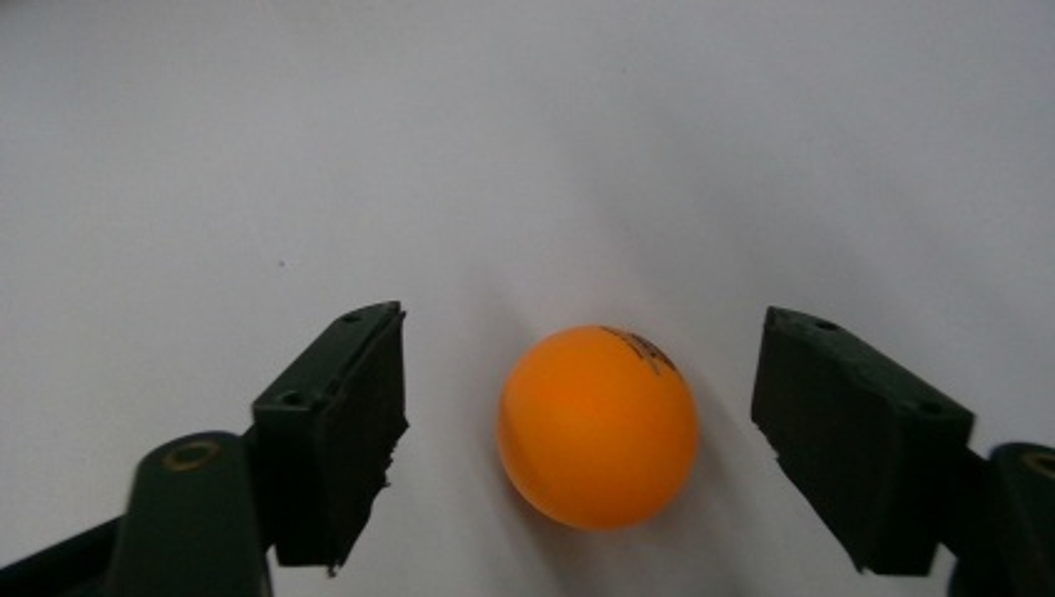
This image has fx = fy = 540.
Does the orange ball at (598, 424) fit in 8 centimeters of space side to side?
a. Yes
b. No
a
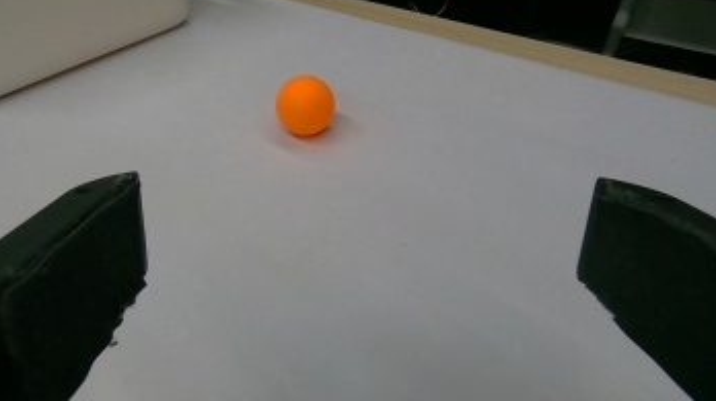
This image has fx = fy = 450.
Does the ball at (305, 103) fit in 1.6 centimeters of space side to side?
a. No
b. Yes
a
